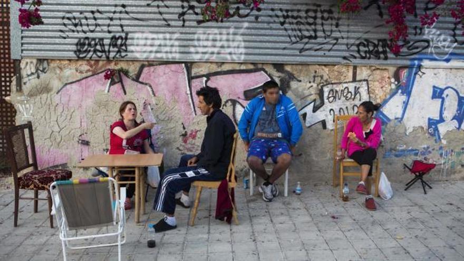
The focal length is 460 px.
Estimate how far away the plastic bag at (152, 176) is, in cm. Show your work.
Opposite edges: (153, 165), (153, 187)
Physical size: about 29.3 cm
Size in pixels = 187 - 165 = 22 px
Distance from the camera = focal length * physical size / size in pixels = 460 * 29.3 / 22 = 612.6 cm
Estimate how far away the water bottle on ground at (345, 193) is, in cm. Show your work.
Opposite edges: (345, 183), (345, 201)
Physical size: about 25.3 cm
Size in pixels = 201 - 183 = 18 px
Distance from the camera = focal length * physical size / size in pixels = 460 * 25.3 / 18 = 646.6 cm
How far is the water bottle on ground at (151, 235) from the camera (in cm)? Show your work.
Opposite edges: (151, 223), (151, 248)
Physical size: about 26.5 cm
Size in pixels = 248 - 223 = 25 px
Distance from the camera = focal length * physical size / size in pixels = 460 * 26.5 / 25 = 487.6 cm
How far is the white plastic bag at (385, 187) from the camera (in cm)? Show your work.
Opposite edges: (381, 172), (389, 199)
Physical size: about 39.3 cm
Size in pixels = sqrt((389 - 381)^2 + (199 - 172)^2) = 28 px
Distance from the camera = focal length * physical size / size in pixels = 460 * 39.3 / 28 = 645.6 cm
